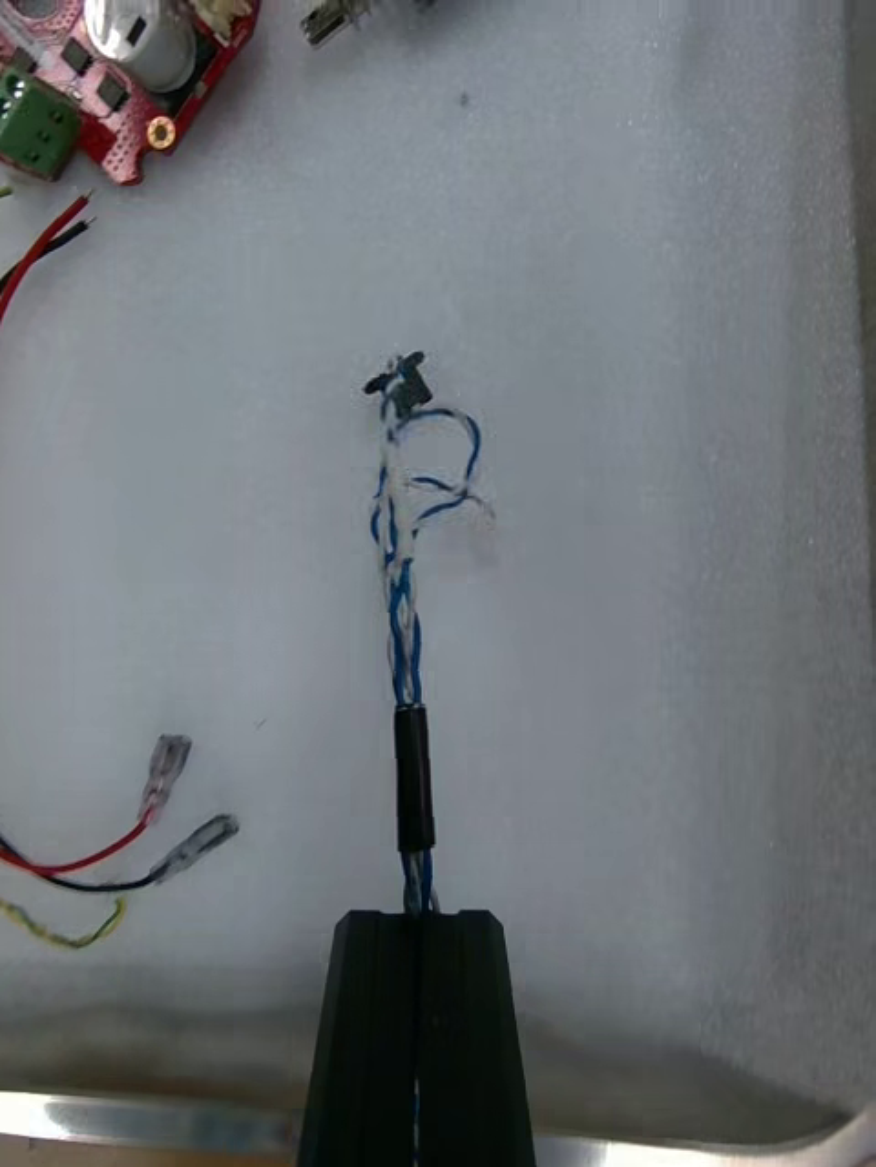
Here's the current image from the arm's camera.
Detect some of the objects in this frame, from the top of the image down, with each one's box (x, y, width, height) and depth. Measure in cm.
1. red circuit board: [0, 0, 259, 184]; 15.4 cm
2. red wire: [0, 195, 89, 128]; 16.3 cm
3. black wire: [0, 221, 89, 73]; 16.2 cm
4. metal connector: [139, 735, 53, 87]; 17.0 cm
5. metal connector: [151, 815, 88, 68]; 17.1 cm
6. red wire: [0, 819, 150, 56]; 17.2 cm
7. black wire: [0, 835, 164, 58]; 17.3 cm
8. yellow green wire: [0, 897, 126, 53]; 17.6 cm

